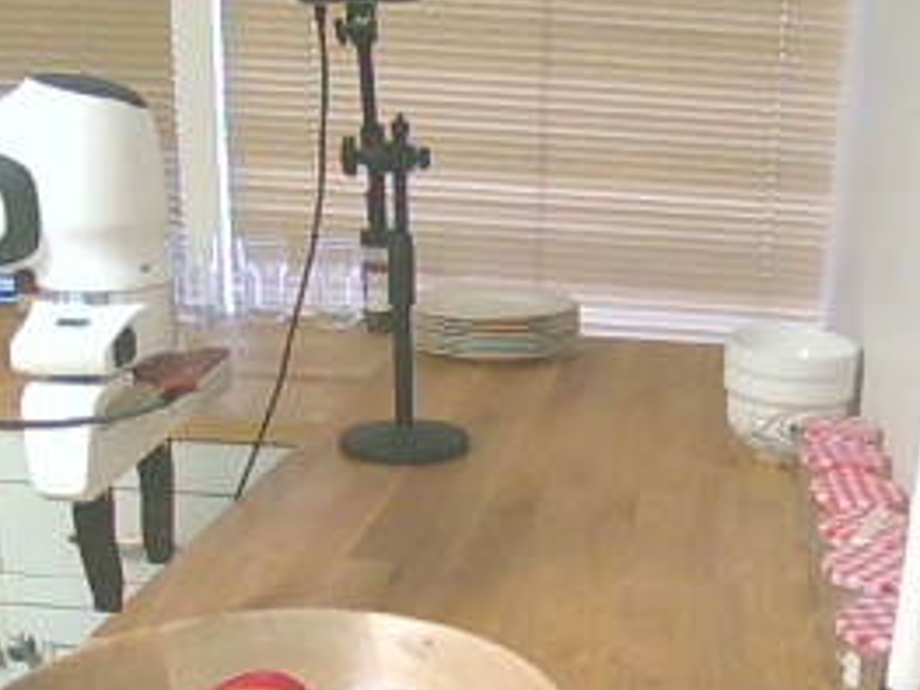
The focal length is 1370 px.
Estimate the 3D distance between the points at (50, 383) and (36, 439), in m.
0.036
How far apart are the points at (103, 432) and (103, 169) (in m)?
0.166
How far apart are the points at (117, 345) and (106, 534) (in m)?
0.134
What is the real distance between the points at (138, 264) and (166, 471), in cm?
18.1
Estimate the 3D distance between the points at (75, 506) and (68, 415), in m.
0.082
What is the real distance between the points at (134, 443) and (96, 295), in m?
0.108
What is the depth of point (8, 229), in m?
0.856
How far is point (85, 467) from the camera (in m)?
0.861
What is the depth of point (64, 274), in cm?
88.0
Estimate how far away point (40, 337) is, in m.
0.861
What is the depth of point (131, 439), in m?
0.932
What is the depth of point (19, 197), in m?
0.853
